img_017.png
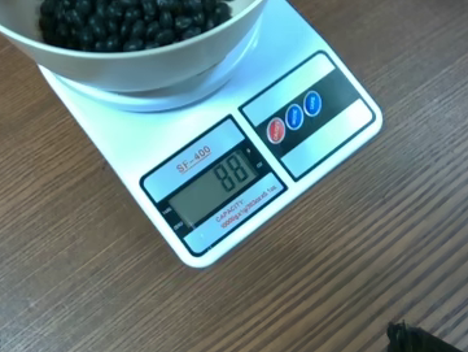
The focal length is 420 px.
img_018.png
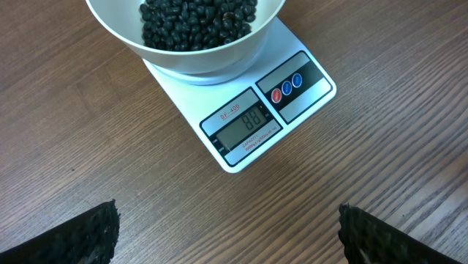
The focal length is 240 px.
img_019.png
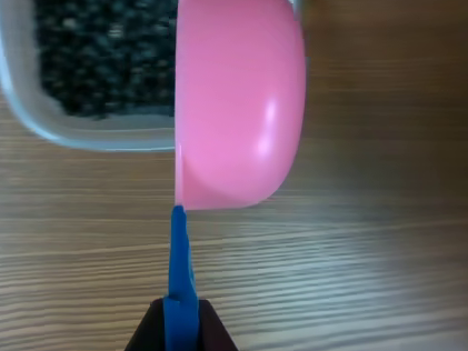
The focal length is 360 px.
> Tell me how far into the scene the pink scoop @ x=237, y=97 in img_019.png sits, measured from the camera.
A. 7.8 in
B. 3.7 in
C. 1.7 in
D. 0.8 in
B
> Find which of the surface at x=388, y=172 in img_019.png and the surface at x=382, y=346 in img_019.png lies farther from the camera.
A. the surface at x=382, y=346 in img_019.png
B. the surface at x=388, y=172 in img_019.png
A
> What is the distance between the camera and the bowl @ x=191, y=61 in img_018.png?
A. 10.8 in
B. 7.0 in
B
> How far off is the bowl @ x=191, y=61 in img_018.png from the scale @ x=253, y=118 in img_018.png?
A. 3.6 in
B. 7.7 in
A
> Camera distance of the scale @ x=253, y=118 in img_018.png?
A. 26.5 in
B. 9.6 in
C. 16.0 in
B
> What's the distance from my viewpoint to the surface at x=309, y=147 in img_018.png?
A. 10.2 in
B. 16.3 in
A
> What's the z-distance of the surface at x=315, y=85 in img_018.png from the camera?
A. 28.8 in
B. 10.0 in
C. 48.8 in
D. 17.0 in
B
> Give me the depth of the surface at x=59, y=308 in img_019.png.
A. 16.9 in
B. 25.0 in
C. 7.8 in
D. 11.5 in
D
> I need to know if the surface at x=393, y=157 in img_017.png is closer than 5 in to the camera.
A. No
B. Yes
A
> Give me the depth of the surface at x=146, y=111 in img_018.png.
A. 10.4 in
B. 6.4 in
A
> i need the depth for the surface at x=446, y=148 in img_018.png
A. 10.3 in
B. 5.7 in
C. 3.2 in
A
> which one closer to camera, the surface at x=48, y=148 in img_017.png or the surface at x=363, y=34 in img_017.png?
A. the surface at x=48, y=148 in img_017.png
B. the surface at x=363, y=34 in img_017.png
A
